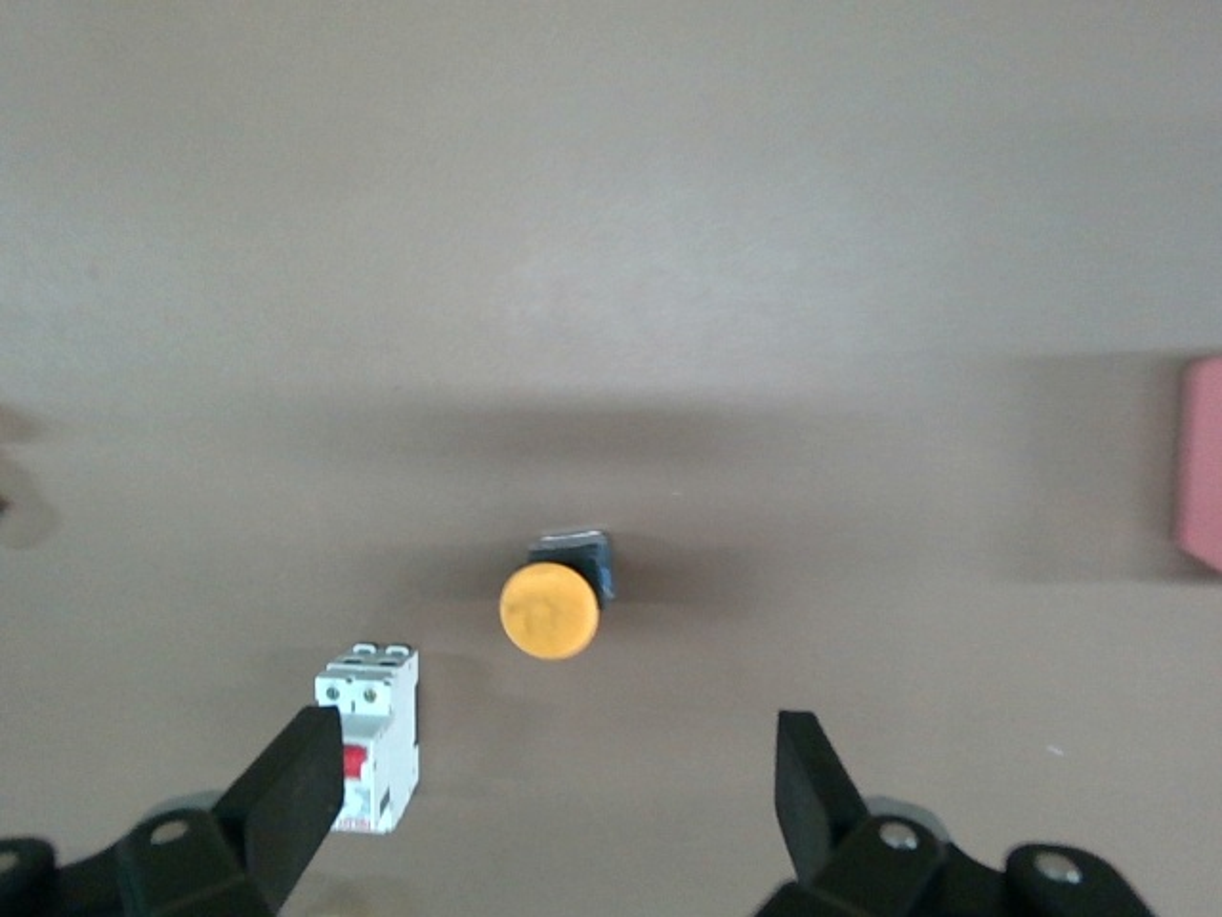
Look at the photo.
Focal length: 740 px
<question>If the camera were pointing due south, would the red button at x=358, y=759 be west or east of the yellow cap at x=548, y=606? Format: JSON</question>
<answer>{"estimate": "east"}</answer>
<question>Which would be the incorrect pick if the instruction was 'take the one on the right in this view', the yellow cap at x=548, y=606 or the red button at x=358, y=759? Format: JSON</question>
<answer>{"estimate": "the red button"}</answer>
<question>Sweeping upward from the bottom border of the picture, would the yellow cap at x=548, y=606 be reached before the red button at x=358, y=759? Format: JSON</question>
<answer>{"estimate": "no"}</answer>
